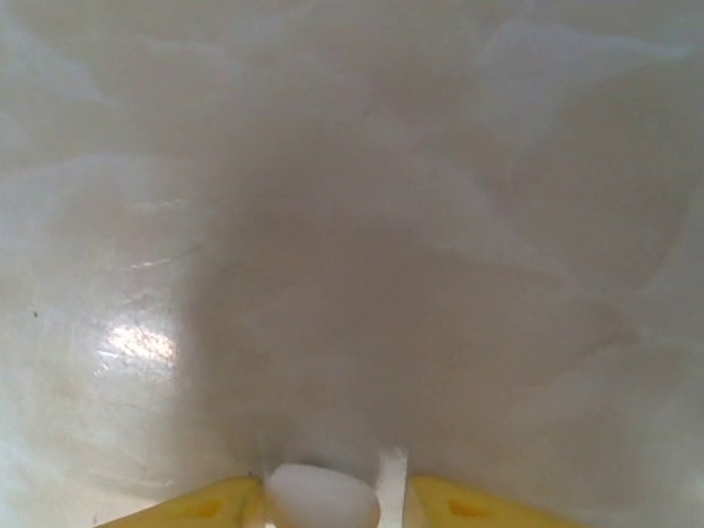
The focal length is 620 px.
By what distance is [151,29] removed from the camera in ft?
0.233

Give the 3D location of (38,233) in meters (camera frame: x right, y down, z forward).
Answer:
(-0.042, -0.004, 0.081)

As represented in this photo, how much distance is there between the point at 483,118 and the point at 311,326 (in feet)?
0.112

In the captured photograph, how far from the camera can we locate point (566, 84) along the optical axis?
0.231 ft

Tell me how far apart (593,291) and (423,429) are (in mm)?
30

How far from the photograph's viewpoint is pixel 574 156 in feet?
0.240

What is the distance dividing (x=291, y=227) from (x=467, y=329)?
0.027 m

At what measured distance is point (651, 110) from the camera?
2.79 inches

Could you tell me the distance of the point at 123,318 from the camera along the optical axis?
8.4cm

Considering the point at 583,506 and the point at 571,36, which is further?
the point at 583,506

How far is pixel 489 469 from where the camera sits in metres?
0.089

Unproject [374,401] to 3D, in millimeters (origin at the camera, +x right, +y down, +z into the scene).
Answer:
(3, 19, 86)

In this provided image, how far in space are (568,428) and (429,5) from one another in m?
0.058

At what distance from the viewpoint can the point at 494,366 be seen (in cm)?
8.3

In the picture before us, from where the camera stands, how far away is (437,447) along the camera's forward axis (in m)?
0.088

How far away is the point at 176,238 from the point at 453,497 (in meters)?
0.050

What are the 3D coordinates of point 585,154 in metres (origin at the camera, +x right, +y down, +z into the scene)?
(0.027, -0.013, 0.073)

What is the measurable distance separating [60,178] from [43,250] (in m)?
0.011

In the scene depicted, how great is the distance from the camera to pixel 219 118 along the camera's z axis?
0.243 feet
